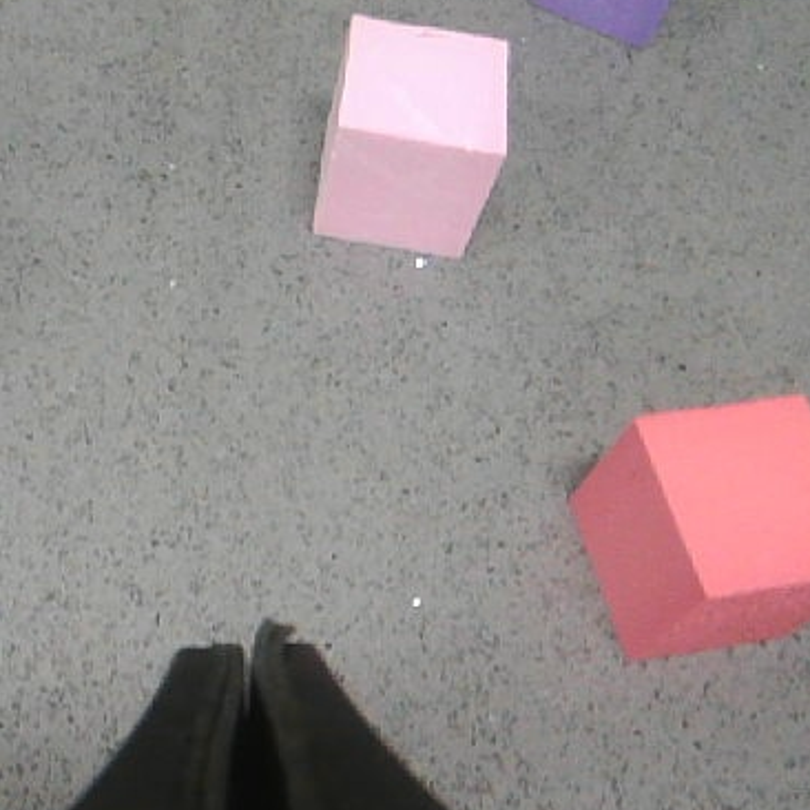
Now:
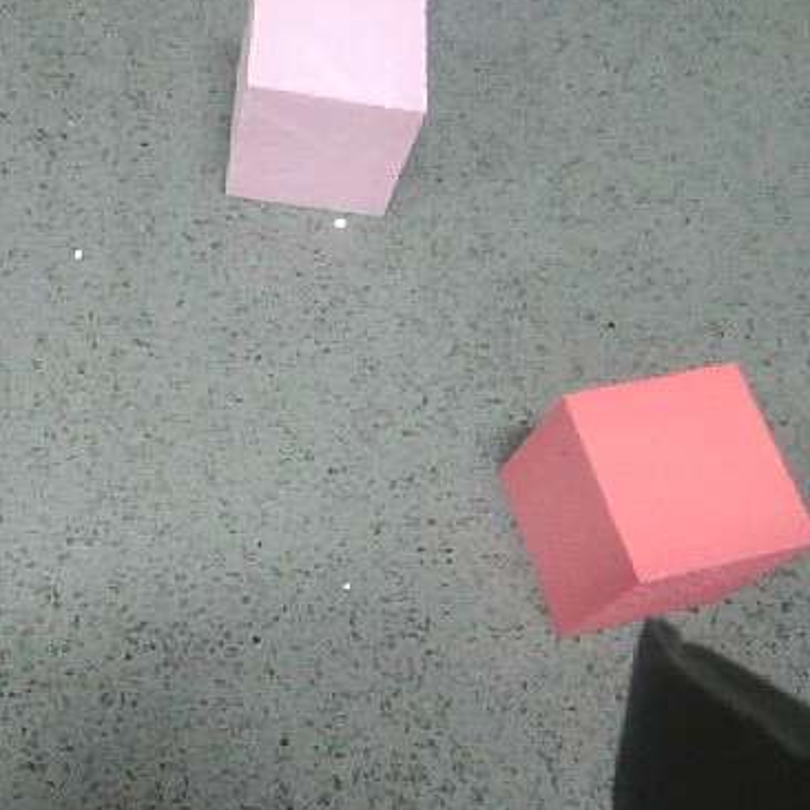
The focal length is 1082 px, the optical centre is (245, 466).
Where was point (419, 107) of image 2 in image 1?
[500, 151]
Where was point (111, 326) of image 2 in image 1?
[201, 348]
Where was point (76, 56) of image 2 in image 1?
[178, 106]
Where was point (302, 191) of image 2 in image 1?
[385, 232]
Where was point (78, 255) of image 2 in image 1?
[173, 283]
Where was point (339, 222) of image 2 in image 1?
[419, 262]
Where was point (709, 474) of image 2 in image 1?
[778, 500]
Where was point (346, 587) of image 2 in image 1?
[416, 602]
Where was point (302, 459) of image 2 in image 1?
[377, 478]
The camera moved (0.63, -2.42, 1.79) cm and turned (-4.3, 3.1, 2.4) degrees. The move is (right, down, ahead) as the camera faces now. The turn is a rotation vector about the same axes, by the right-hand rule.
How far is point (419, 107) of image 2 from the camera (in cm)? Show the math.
Same point in image 1: (500, 151)
Lens distortion: small
Without the rotation = (500, 151) rotated by (4.3, -3.1, -2.4) degrees = (429, 55)
Disparity in y = 55 - 107 = -52 px
Pixels from centre = 55 - 466 = -411 px
Depth = (focal length * move down - pixels from centre * move ahead) / disparity = (1082 * (-2.42) - (-411) * 1.79) / (-52) = (-2618.44 - (-735.69)) / (-52) = -1882.75 / (-52) = 36.2 cm
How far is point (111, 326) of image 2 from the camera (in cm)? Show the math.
Same point in image 1: (201, 348)
Lens distortion: small
Without the rotation = (201, 348) rotated by (4.3, -3.1, -2.4) degrees = (135, 268)
Disparity in y = 268 - 326 = -58 px
Pixels from centre = 268 - 466 = -198 px
Depth = (focal length * move down - pixels from centre * move ahead) / disparity = (1082 * (-2.42) - (-198) * 1.79) / (-58) = (-2618.44 - (-354.42)) / (-58) = -2264.02 / (-58) = 39.0 cm
